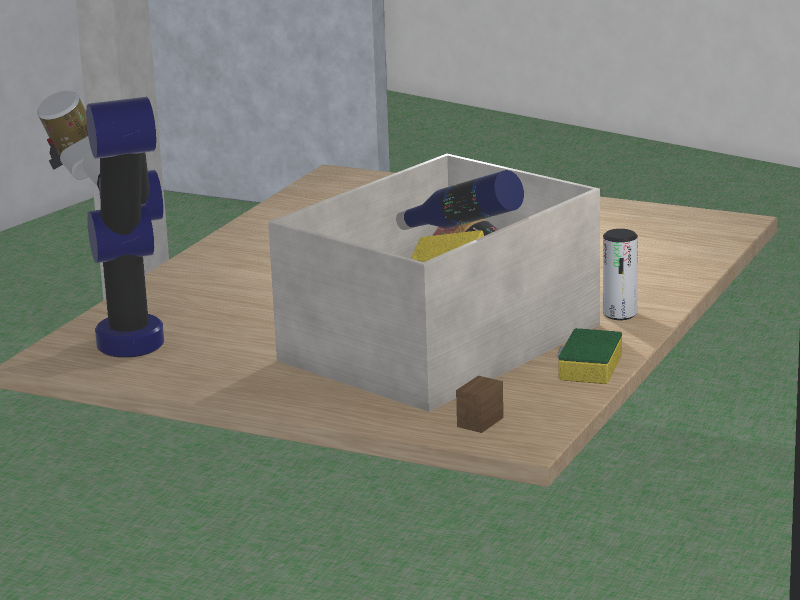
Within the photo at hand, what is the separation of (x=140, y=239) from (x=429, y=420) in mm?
534

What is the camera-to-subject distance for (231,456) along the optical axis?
14.890 ft

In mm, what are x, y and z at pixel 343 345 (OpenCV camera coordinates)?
(-81, 65, 2981)

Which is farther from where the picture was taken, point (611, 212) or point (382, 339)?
point (611, 212)

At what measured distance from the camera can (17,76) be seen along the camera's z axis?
5914mm

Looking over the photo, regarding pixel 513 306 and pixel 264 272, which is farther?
pixel 264 272

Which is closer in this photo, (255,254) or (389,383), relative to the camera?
(389,383)

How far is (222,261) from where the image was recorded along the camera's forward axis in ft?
11.476

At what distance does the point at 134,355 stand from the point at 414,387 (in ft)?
1.547

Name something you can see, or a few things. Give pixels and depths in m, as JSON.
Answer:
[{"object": "can", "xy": [63, 119], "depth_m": 3.390}, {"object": "sponge", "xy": [590, 356], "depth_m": 2.970}]

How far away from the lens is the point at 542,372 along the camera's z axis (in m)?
3.017

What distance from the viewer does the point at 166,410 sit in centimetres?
297.8

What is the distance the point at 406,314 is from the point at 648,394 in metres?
1.984

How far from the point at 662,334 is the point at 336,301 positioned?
519mm

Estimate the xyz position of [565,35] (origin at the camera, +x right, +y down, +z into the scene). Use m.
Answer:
(0.533, -0.851, 6.678)

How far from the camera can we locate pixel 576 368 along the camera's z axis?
9.749ft

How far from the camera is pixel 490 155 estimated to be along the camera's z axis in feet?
21.310

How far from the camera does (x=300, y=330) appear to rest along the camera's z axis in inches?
119.46
